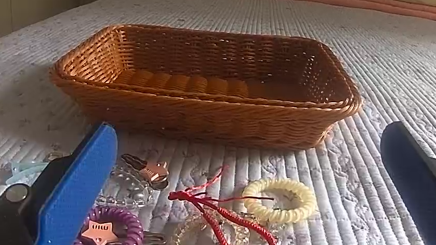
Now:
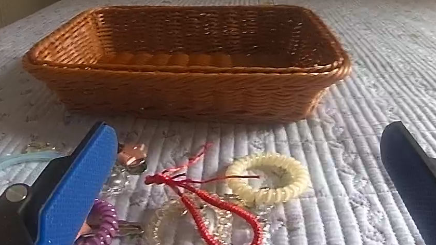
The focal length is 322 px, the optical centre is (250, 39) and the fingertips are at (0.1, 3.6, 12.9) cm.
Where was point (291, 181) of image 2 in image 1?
[301, 204]
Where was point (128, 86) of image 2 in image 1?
[155, 109]
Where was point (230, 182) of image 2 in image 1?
[247, 202]
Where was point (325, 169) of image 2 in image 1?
[330, 195]
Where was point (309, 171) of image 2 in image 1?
[316, 196]
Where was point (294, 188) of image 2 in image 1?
[304, 211]
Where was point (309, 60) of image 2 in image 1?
[321, 93]
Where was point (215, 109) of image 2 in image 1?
[232, 134]
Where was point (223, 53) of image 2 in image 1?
[239, 79]
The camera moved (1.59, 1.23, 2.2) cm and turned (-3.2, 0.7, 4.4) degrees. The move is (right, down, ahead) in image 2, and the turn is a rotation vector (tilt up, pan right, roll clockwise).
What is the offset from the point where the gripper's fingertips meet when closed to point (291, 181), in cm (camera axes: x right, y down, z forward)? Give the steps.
Same point in image 1: (301, 204)
Lens distortion: too large to triangulate
Estimated depth: about 20.0 cm
Right of the camera: about 2.7 cm
Down from the camera: about 9.6 cm
From the fingertips = (right, down, depth) - fingertips = (2.7, 9.6, 20.0) - (0.1, 3.6, 12.9) = (2.6, 6.0, 7.1) cm
Between the fingers? no
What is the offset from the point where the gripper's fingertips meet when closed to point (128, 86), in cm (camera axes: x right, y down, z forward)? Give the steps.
Same point in image 1: (155, 109)
Lens distortion: small
Without the rotation = (155, 109) rotated by (3.2, -0.7, -4.4) degrees = (157, 98)
Disparity in x = 157 - 128 = 29 px
Pixels from centre = 157 - 250 = -93 px
Depth = (focal length * move right - pixels from centre * move ahead) / disparity = (322 * 1.59 - (-93) * 2.2) / 29 = (511.98 - (-204.6)) / 29 = 716.58 / 29 = 24.7 cm
Right of the camera: about -10.0 cm
Down from the camera: about 3.9 cm
From the fingertips = (right, down, depth) - fingertips = (-10.0, 3.9, 24.7) - (0.1, 3.6, 12.9) = (-10.1, 0.3, 11.8) cm
Between the fingers? no
